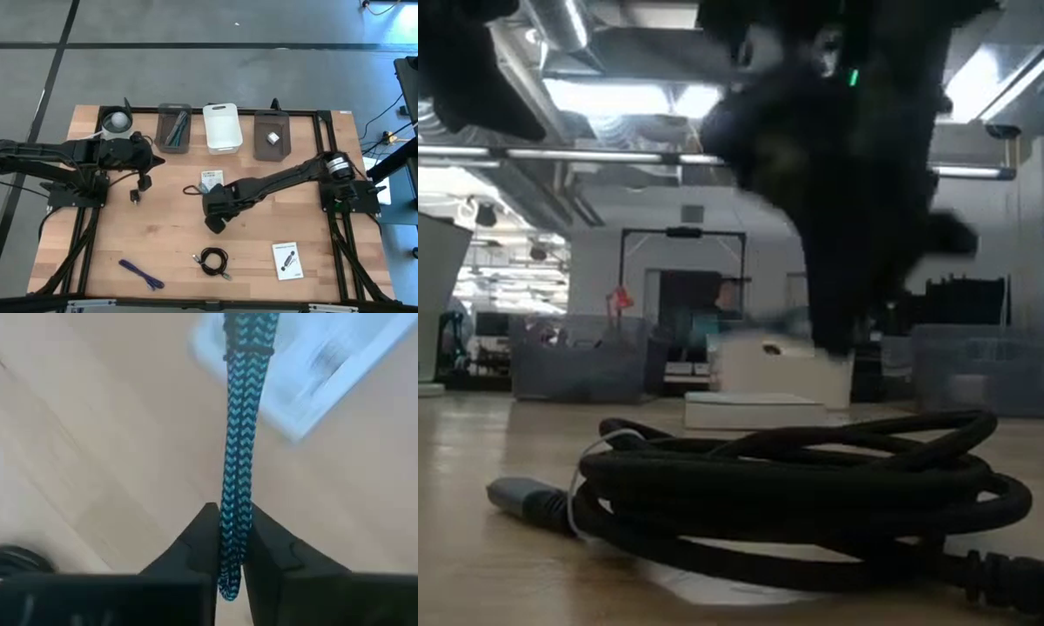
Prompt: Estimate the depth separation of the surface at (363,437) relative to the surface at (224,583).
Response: I'd say 8.4 cm.

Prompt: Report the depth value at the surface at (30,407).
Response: Its depth is about 18.3 cm.

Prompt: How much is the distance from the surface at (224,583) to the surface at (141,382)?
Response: It's about 13.6 cm.

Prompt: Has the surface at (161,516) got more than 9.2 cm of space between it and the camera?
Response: Yes

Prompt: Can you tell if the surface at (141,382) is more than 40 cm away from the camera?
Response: No

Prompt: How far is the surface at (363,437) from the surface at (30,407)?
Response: Roughly 21.2 cm in a straight line.

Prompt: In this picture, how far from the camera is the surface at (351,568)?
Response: Roughly 17.9 cm.

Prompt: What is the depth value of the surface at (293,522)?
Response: Its depth is about 17.8 cm.

